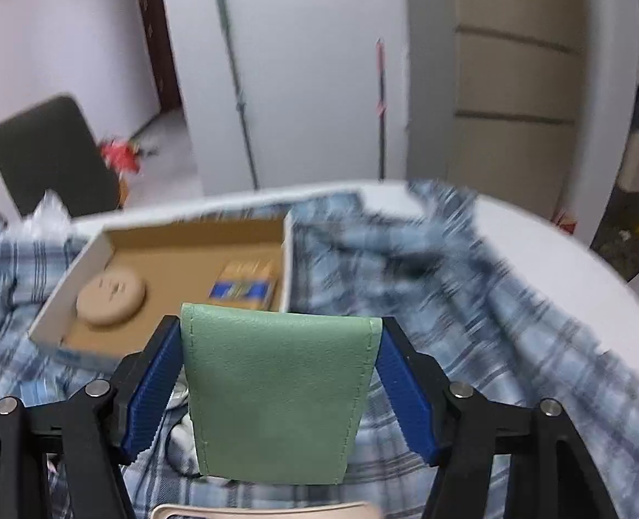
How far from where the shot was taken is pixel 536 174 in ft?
3.23

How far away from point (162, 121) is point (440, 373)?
405.4cm

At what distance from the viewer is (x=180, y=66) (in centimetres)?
110.7

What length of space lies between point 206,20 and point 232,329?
1.35m

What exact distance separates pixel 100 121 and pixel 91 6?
1157mm

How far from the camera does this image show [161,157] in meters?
2.52

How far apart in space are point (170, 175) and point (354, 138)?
1.51 m

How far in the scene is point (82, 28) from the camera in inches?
70.60

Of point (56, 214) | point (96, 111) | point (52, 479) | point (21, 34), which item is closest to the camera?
point (52, 479)

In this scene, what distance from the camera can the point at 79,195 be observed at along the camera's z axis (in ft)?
3.11

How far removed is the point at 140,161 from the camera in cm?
250.4

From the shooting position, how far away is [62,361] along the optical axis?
23.8cm

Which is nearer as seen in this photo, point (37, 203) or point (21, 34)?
point (37, 203)

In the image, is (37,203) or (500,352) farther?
(37,203)

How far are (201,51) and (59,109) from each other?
61.2cm

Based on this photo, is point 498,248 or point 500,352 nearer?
point 500,352

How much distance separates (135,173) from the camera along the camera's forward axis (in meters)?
2.24

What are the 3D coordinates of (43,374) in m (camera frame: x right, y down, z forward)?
(-0.268, 0.124, 0.238)

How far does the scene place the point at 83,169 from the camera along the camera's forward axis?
0.91 meters

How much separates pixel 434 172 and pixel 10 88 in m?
2.39

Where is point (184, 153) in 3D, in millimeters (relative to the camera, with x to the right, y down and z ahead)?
(-1112, -879, 2541)

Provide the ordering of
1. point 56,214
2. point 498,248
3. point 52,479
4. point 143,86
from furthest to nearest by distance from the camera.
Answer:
1. point 143,86
2. point 56,214
3. point 498,248
4. point 52,479

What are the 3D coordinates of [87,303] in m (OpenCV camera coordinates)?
(-0.238, 0.051, 0.287)
